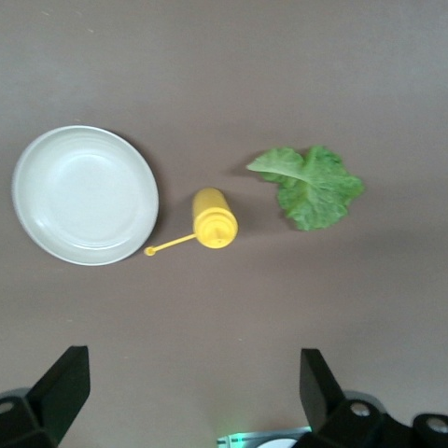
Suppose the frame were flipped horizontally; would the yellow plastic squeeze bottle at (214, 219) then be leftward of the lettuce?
no
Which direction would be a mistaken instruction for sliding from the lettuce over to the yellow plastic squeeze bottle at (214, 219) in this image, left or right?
right
